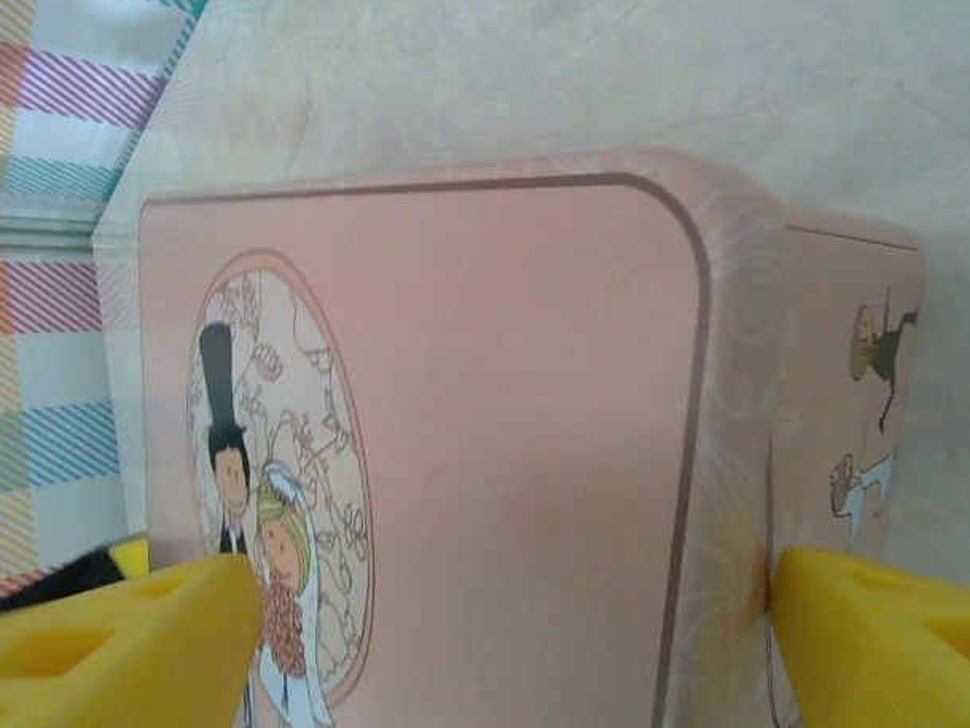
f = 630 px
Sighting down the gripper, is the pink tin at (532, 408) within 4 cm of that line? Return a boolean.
True
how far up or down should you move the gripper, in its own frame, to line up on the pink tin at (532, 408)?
Up by 2.7 cm
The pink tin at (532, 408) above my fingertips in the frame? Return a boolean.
True
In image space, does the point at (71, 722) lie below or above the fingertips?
Below
